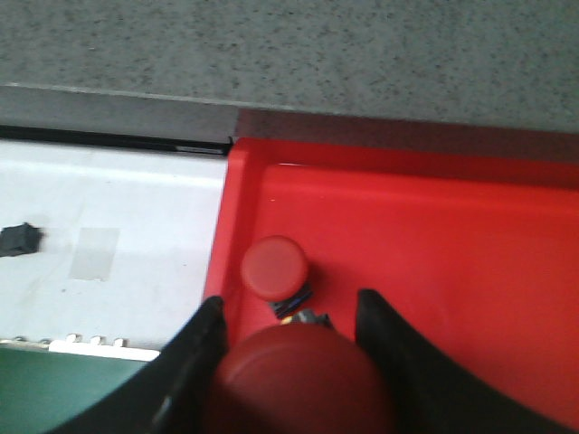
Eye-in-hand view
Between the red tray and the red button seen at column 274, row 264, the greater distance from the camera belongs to the red tray.
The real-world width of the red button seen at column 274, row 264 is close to 0.036 m.
